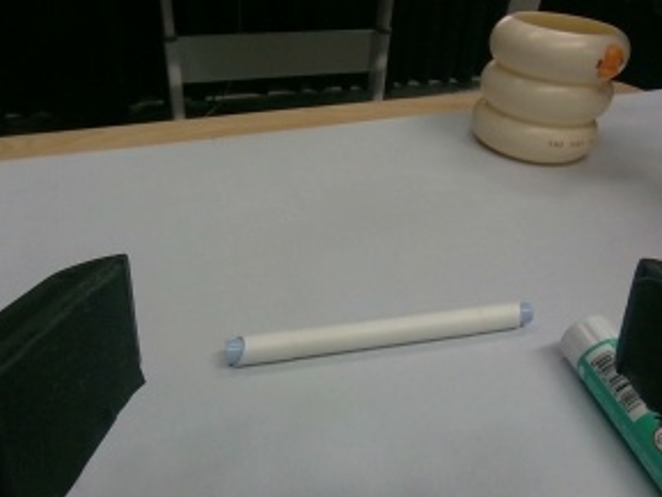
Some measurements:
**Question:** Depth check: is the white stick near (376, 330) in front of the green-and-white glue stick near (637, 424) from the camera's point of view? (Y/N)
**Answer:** N

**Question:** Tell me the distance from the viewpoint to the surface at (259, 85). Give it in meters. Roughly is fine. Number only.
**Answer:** 2.16

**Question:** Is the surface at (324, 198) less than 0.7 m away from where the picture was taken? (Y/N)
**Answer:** Y

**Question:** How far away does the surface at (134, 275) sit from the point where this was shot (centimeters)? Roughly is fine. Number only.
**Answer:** 26

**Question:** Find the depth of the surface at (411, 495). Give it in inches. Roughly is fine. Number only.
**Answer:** 7

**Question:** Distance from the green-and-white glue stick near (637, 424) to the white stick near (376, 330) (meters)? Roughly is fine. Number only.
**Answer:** 0.11

